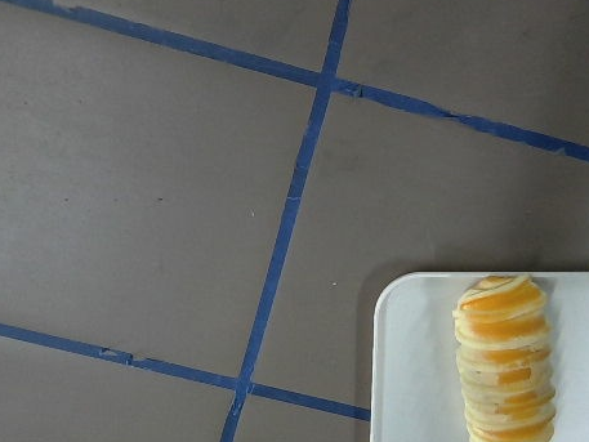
Relative to the camera, the surface at (108, 108) sits at a depth of 41.7 cm.
In this image, the depth of the surface at (160, 138) is roughly 42.2 cm.
From the viewpoint of this photo, the surface at (400, 432) is 46.5 cm away.
The distance of the surface at (441, 231) from the surface at (284, 40) is about 17.4 cm.
Taking depth into account, the surface at (400, 432) and the surface at (160, 138) are 28.9 cm apart.
Measured in 3D, the distance from the surface at (152, 204) to the surface at (108, 108) is 7.1 cm.
